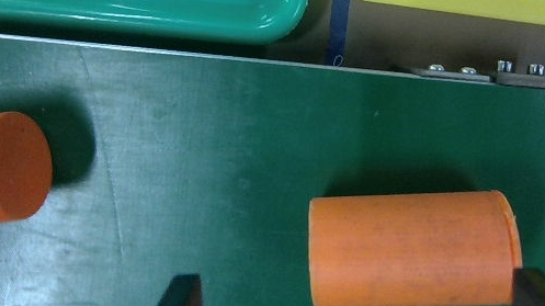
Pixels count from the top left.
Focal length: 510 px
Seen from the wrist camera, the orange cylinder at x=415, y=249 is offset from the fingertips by 26 mm to the right.
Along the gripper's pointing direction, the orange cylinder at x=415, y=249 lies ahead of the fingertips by 36 mm.
